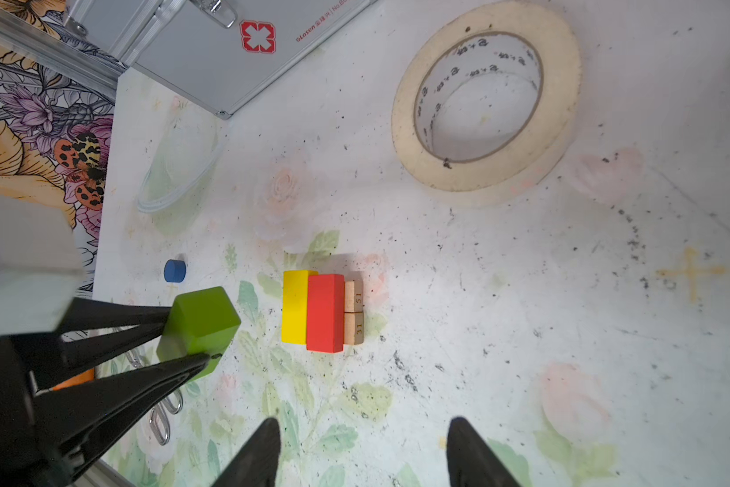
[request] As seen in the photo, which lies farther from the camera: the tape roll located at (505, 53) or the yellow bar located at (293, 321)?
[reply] yellow bar
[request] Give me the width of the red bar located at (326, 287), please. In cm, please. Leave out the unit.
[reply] 3.2
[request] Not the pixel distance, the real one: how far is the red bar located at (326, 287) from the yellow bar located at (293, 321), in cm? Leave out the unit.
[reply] 4.5
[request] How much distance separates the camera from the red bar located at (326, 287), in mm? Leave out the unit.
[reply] 248
